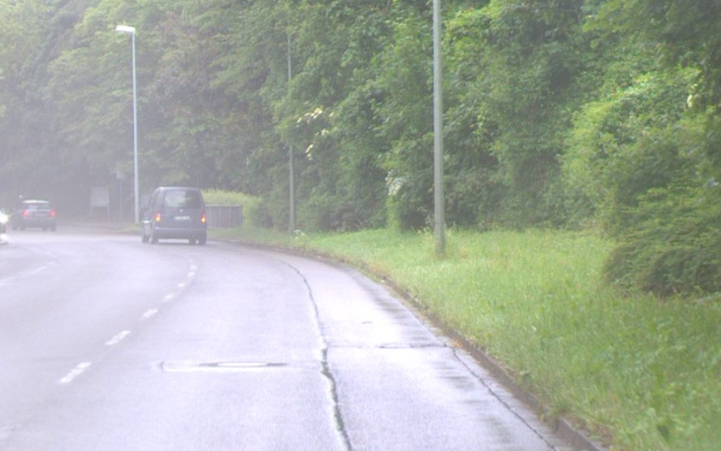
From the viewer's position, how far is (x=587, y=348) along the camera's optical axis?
66.4 ft

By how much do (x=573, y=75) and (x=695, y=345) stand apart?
41.0m

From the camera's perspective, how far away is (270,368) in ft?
75.5

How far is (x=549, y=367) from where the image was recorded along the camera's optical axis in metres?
20.2

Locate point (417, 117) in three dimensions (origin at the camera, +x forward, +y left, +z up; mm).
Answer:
(67764, -1391, 2613)

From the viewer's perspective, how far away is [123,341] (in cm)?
2638

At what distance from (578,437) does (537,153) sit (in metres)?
43.2

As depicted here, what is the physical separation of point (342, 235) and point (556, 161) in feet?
47.3

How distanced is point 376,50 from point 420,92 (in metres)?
4.69

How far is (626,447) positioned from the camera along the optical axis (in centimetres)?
1538

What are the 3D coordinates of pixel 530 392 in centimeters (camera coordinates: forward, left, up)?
(2023, -124, -120)

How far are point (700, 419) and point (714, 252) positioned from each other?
43.7 feet

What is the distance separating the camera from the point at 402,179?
7835 cm

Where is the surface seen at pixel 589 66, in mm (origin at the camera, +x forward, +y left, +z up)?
(58570, -4833, 3325)

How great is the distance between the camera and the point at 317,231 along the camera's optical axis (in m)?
78.7

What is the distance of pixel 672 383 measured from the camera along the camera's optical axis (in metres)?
17.1

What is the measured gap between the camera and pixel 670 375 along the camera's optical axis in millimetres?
17268

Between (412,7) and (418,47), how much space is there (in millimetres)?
5505
